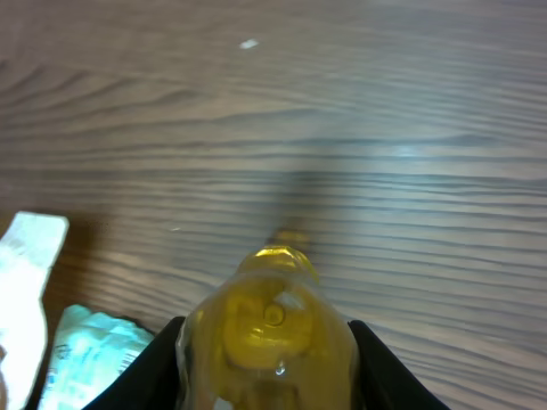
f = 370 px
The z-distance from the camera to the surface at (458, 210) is 22 cm.
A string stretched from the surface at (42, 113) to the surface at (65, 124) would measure 2 cm.
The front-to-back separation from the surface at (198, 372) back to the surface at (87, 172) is 19 cm.
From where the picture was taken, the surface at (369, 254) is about 23 cm away.
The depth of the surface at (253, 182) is 24 cm.
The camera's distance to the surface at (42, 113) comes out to 26 cm.
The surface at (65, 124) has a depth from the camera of 26 cm.
